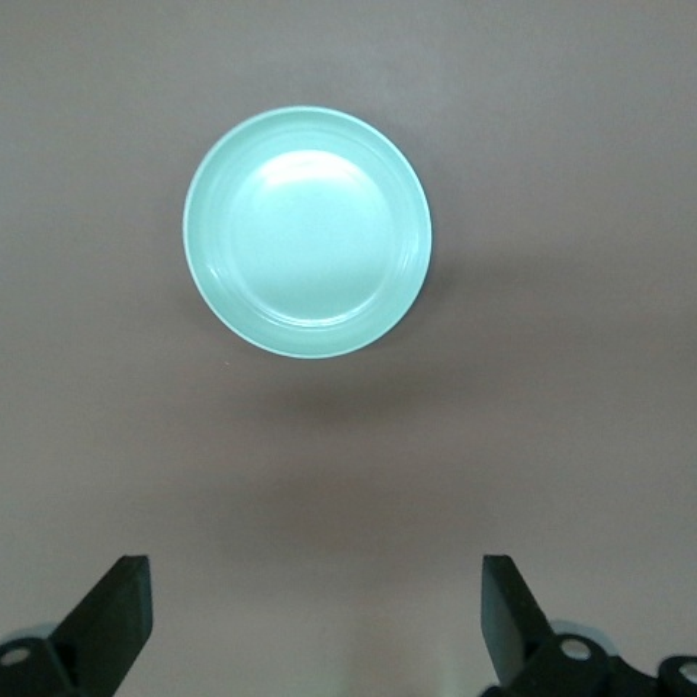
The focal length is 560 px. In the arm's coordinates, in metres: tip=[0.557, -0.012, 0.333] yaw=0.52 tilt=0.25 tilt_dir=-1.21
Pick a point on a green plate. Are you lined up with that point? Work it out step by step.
Green plate: pixel (308, 233)
Spot straight below the gripper: (355, 297)
Offset right in the picture ~ -0.038 m
Offset up in the picture ~ 0.054 m
Picture right, in the arm's axes = (cos(yaw), sin(yaw)) = (cos(0.52), sin(0.52)) = (0.868, 0.497)
Picture up, in the arm's axes = (-sin(yaw), cos(yaw)) = (-0.497, 0.868)
Move = offset right * picture right + offset up * picture up = -0.038 * (0.868, 0.497) + 0.054 * (-0.497, 0.868) = (-0.060, 0.028) m
Goal = tip + move = (0.557, -0.012) + (-0.060, 0.028) = (0.497, 0.016) m
Distance to move = sqrt((-0.060)**2 + 0.028**2) = 0.066 m
Lined up (within 0.02 m)? 0.066 >= 0.02, so no
